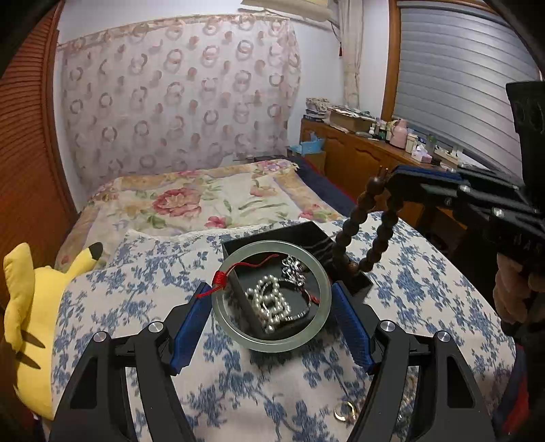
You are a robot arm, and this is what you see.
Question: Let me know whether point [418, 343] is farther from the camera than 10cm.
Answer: no

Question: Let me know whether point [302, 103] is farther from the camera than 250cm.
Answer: no

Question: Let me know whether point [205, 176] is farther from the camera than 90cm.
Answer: yes

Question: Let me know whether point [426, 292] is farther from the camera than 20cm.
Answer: yes

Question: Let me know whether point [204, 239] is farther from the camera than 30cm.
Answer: yes

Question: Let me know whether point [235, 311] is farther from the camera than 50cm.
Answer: no

